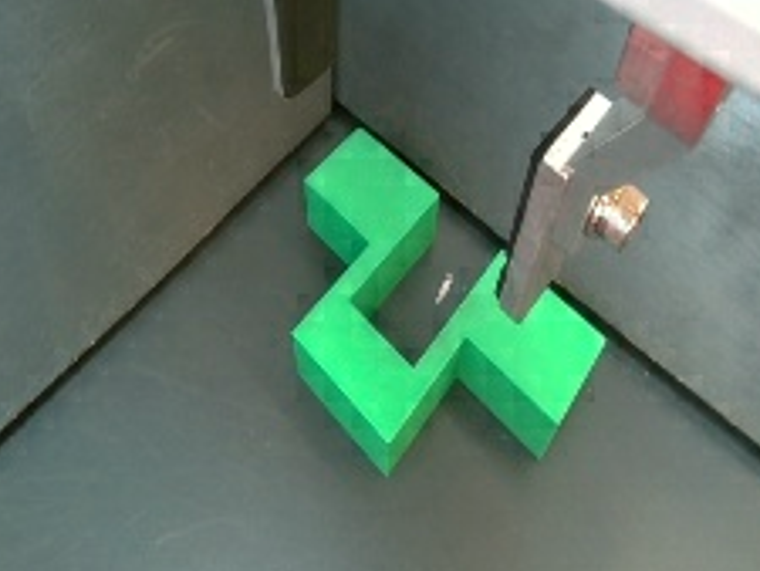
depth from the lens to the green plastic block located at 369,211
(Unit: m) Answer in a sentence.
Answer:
The distance between the lens and the green plastic block located at 369,211 is 0.282 m.
